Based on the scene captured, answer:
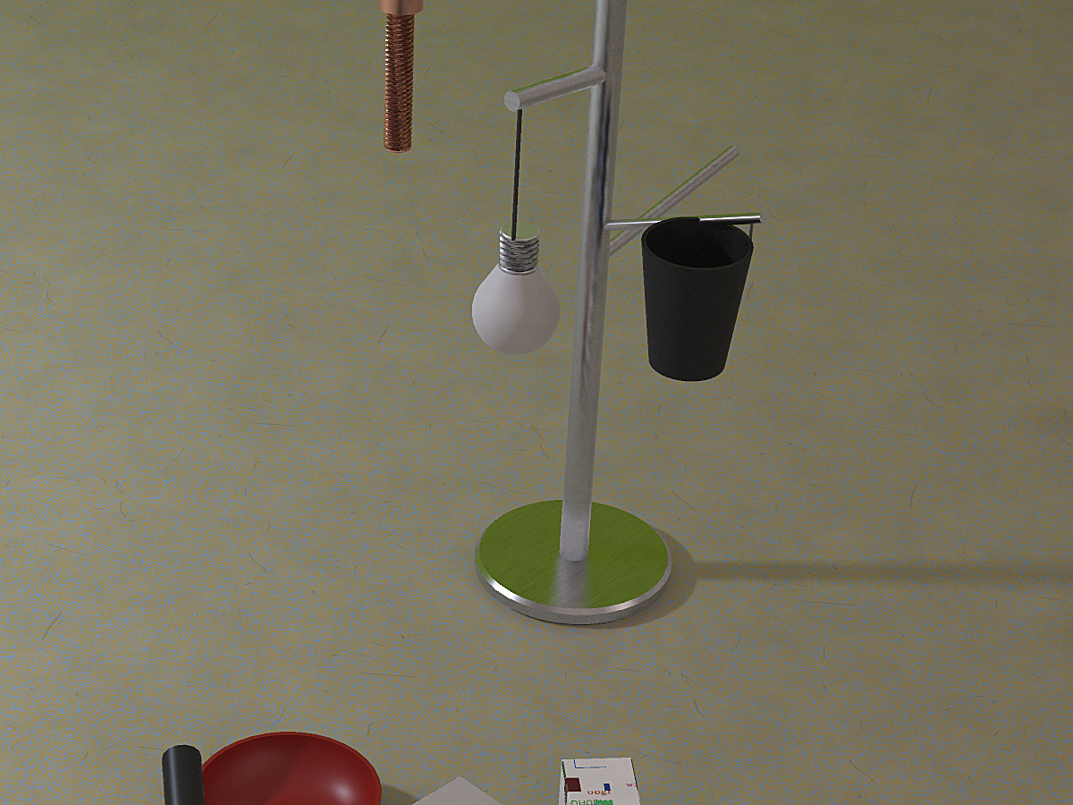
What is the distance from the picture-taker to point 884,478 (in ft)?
6.566

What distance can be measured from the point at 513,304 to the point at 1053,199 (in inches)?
35.06

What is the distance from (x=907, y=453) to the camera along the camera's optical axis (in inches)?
80.04

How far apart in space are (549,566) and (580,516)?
0.143 ft

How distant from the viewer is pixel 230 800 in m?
1.639

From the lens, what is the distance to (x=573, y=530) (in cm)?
185.2

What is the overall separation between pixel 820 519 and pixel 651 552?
14.8 centimetres

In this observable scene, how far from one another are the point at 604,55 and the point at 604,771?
17.62 inches

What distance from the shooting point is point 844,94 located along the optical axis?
2.587 meters

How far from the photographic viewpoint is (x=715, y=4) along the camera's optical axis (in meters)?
2.761

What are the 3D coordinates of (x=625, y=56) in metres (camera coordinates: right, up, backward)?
(0.089, 0.346, -2.638)

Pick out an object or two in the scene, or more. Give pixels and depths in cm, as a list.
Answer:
- bulb [517,296]: 168.1 cm
- bolt [399,72]: 181.3 cm

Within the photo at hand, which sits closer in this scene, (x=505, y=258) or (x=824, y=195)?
(x=505, y=258)

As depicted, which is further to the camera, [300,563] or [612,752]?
[300,563]

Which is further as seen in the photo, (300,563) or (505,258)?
(300,563)

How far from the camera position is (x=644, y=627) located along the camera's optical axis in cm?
182.6

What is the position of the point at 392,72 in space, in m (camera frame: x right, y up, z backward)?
(-0.099, 0.227, -1.814)

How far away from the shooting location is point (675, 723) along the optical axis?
68.42 inches
